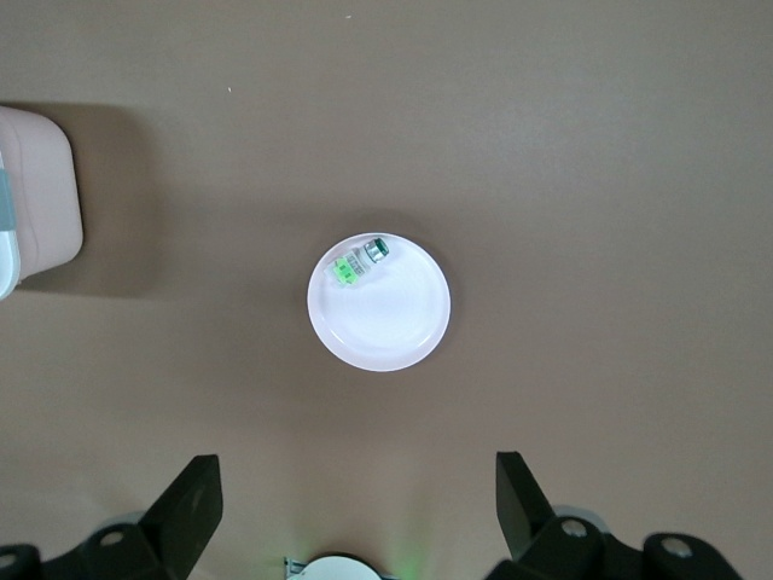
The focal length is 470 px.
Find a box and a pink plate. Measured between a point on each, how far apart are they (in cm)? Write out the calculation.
Box: pixel (38, 193), depth ≈ 54.9 cm
Pink plate: pixel (393, 320), depth ≈ 61.9 cm
Difference across the image ≈ 44.9 cm
Depth difference = 61.9 − 54.9 = 7.0 cm
Total distance = √(difference across the image² + depth difference²) = √(44.9² + 7.0²) = 45.4 cm
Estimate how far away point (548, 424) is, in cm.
63.0
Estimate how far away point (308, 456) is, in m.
0.692
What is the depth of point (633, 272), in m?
0.565
